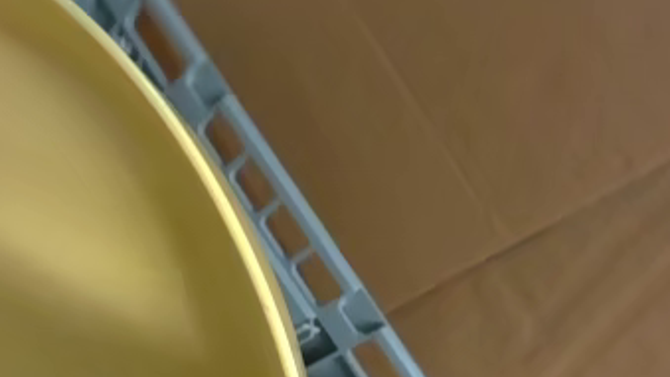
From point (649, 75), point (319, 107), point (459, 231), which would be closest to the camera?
point (649, 75)

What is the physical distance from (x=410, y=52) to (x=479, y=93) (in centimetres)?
5.9

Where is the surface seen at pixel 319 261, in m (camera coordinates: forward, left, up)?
(0.444, 0.011, -0.051)

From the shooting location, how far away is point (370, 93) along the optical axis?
49.3 cm

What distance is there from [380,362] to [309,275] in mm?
78

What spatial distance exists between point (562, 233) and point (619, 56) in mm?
118

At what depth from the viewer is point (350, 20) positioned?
490 mm

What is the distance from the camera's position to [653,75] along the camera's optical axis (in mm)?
400

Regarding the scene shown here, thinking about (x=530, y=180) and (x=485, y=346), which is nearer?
(x=530, y=180)

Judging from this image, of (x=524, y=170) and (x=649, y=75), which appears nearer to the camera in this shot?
(x=649, y=75)

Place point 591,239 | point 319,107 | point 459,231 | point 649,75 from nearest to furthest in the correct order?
point 649,75 → point 591,239 → point 459,231 → point 319,107

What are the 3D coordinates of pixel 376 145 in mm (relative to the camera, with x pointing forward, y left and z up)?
(497, -31, 32)

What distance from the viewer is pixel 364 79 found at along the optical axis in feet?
1.616

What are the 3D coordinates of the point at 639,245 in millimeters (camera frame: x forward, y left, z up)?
(419, -195, -37)

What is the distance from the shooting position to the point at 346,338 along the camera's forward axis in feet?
1.453

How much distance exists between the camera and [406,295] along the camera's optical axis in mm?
508

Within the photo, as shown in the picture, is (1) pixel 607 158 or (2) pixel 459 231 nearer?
(1) pixel 607 158

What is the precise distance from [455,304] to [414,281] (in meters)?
0.037

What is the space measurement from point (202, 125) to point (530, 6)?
0.756ft

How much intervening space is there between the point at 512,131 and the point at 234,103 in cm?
19.1

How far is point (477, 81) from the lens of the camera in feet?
1.484

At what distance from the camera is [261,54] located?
53.3 cm

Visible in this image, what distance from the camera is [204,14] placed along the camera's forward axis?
1.815 ft
